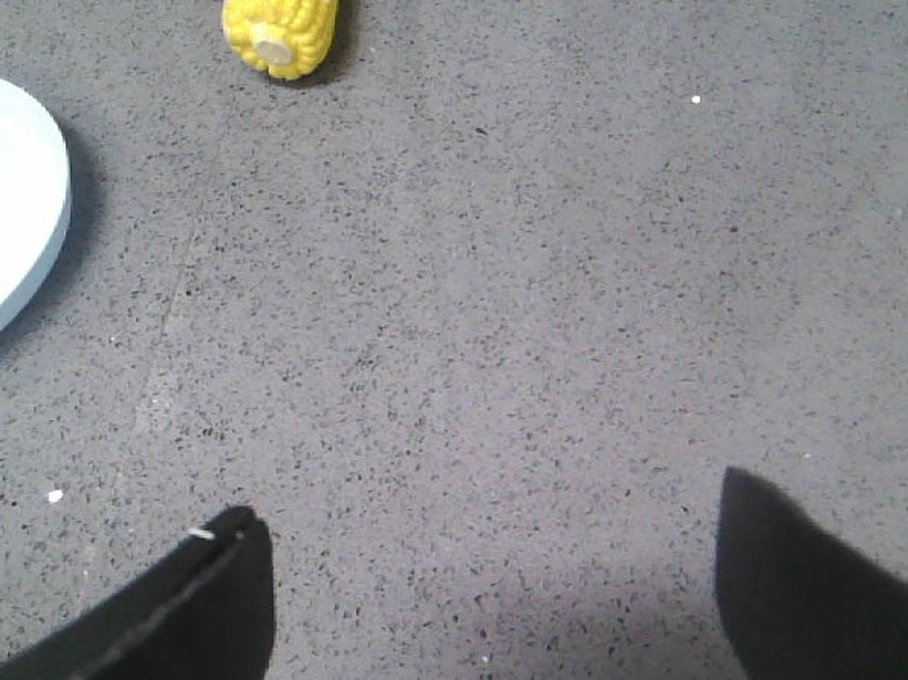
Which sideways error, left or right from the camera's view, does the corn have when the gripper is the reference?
left

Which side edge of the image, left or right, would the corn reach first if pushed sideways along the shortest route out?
left

